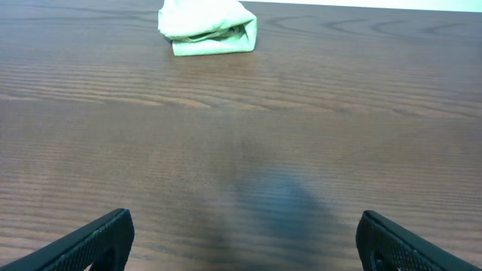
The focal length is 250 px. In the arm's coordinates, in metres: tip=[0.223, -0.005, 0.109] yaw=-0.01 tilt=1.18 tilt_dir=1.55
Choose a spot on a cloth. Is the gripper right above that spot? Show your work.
Cloth: pixel (209, 26)
Going straight down, the gripper lands: below the image
Offset right in the image ≈ -0.047 m
Offset up in the image ≈ 0.322 m
Image right, in the arm's axes = (cos(yaw), sin(yaw)) = (cos(-0.01), sin(-0.01)) = (1.000, -0.010)
Image up, in the arm's axes = (-sin(yaw), cos(yaw)) = (0.010, 1.000)
Move = offset right * image right + offset up * image up = -0.047 * (1.000, -0.010) + 0.322 * (0.010, 1.000) = (-0.044, 0.322) m
New position = tip + move = (0.223, -0.005) + (-0.044, 0.322) = (0.179, 0.317) m
Length of the move = sqrt((-0.044)^2 + 0.322^2) = 0.325 m
Lined up (within 0.02 m)? 0.325 >= 0.02, so no
